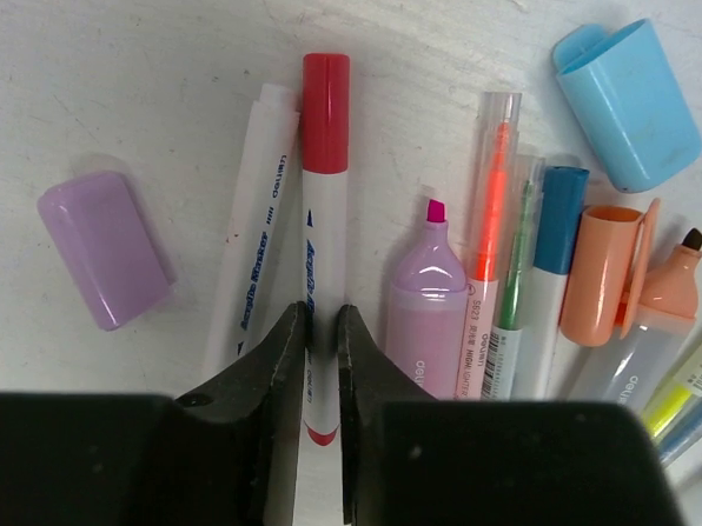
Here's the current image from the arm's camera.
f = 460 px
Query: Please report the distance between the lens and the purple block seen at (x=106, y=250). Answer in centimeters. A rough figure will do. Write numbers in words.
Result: Twelve centimetres
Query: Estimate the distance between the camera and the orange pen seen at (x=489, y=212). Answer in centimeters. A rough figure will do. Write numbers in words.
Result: Fourteen centimetres
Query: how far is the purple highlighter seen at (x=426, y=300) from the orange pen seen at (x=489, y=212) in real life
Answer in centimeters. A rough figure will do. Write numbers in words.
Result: Three centimetres
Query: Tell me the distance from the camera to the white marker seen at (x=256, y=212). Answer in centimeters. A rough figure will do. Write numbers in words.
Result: Thirteen centimetres
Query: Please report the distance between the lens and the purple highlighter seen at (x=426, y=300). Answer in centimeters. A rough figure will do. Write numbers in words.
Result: Fourteen centimetres
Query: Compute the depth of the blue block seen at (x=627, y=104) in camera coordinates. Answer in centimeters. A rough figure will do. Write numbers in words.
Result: Twelve centimetres
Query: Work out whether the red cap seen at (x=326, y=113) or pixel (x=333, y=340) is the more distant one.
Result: Pixel (x=333, y=340)
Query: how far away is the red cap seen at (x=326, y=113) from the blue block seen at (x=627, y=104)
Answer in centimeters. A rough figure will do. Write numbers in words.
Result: Eight centimetres
